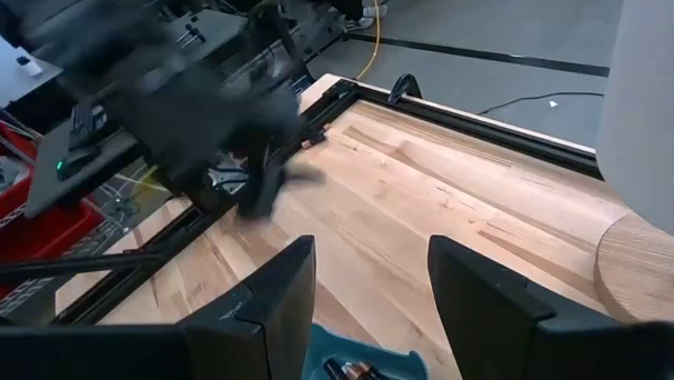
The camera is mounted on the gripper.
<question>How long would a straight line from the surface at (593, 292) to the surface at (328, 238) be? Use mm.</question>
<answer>330</answer>
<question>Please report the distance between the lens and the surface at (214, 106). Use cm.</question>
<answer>26.7</answer>
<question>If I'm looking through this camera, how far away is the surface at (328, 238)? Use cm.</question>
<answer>54.0</answer>
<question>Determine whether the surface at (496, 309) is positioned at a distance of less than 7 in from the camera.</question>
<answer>Yes</answer>
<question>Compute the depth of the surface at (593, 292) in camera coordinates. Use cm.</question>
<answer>34.6</answer>
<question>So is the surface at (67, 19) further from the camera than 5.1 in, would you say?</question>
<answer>Yes</answer>
